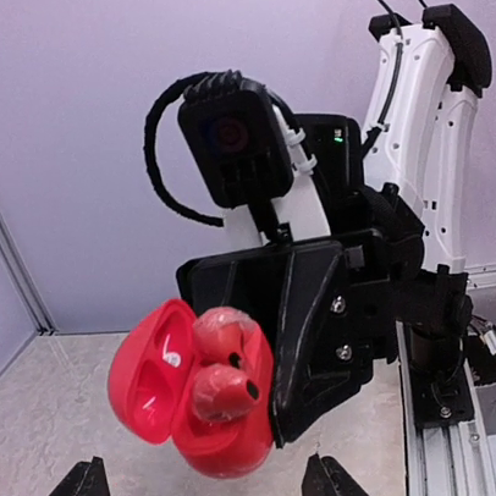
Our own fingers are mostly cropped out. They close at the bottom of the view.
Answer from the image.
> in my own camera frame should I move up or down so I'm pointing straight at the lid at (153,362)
up
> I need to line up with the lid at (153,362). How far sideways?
left: 0.5 in
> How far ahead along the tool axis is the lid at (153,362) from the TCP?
roughly 1.2 in
